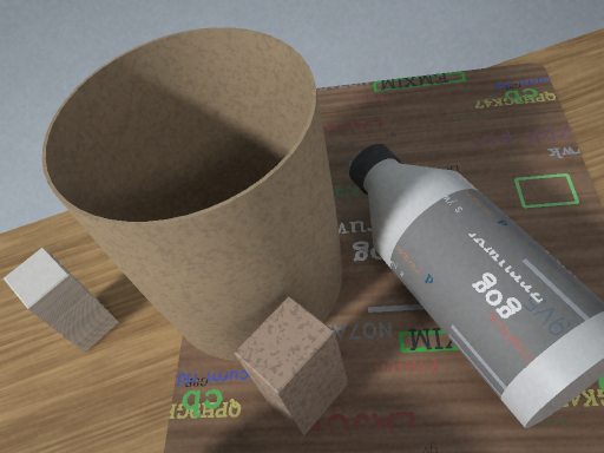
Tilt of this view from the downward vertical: 37°
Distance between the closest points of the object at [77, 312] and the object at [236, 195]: 1.2 inches
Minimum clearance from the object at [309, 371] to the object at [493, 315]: 2.0 inches
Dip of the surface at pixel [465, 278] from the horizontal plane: 34°
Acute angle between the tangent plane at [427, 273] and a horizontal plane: 57°
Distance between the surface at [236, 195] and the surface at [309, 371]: 3.5 inches
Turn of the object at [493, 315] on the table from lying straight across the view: 60°
